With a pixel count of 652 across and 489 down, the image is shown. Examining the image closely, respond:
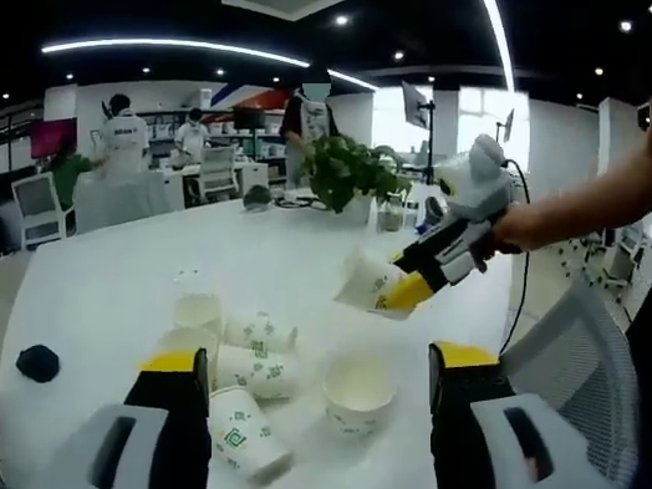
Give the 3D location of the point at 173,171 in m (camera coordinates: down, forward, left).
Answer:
(-0.833, 2.623, 1.778)

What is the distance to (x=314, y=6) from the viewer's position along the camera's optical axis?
187.9 centimetres

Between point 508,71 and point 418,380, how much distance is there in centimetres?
477.8

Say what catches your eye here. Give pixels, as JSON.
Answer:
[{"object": "table", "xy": [311, 463]}]

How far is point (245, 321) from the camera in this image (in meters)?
0.32

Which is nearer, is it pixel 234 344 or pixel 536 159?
pixel 234 344

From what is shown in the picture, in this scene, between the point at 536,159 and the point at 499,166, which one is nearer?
the point at 499,166

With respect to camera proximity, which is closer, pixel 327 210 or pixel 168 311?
pixel 168 311

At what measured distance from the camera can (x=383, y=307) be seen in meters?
0.27

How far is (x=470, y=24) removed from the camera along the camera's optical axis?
2.29m

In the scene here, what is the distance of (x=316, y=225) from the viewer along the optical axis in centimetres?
91.0

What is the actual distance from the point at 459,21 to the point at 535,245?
4.08m

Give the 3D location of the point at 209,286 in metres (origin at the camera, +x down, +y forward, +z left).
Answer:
(0.090, 0.504, 0.239)

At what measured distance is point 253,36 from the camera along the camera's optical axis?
3130 millimetres

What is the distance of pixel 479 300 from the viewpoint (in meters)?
0.48

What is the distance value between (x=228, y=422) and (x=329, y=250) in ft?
1.83

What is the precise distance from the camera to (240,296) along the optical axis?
483 mm

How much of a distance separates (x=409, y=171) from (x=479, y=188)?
7.055ft
